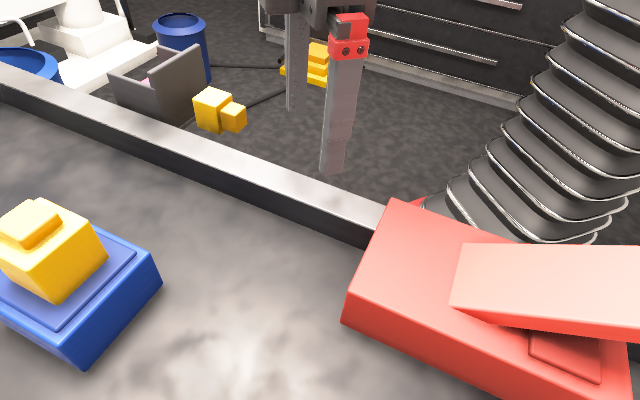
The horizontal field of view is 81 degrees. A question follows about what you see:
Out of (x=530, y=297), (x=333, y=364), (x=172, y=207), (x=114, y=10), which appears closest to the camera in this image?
(x=530, y=297)

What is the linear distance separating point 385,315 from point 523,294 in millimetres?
79

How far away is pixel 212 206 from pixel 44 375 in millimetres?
159

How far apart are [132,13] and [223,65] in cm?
102.8

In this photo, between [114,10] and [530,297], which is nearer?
[530,297]

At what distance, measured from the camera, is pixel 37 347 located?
0.235 metres

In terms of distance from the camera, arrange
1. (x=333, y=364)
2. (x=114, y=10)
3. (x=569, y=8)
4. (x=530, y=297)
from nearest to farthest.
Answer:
(x=530, y=297) < (x=333, y=364) < (x=569, y=8) < (x=114, y=10)

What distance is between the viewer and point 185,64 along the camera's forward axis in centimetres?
36.2

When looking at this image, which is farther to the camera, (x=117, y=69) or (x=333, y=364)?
(x=117, y=69)

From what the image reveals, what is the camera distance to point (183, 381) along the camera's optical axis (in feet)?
0.746

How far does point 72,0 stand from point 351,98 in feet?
7.719

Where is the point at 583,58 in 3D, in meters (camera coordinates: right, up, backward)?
(0.580, 0.311, -0.822)

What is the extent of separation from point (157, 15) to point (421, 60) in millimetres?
1896

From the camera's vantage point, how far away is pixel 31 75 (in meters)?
0.391

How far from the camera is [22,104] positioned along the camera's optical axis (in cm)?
38.7

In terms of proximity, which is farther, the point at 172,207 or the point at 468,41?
the point at 468,41

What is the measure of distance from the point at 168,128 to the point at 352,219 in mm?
194

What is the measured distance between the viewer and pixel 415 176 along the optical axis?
168.5 centimetres

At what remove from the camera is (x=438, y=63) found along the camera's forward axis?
2079 mm

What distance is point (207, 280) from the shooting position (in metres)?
0.276

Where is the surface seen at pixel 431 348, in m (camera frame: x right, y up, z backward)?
(0.068, -0.091, -0.229)

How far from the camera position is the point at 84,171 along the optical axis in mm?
343

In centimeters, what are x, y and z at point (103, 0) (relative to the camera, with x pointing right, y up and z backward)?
(-161.0, 148.3, -277.8)
